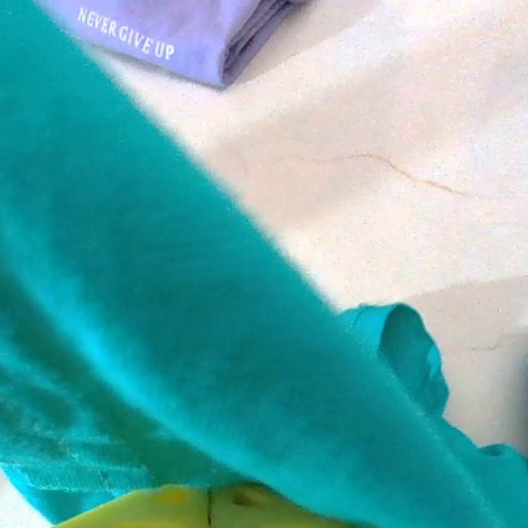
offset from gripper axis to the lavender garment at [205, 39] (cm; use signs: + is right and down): (-0.5, -8.4)
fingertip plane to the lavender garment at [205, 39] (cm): 39.1
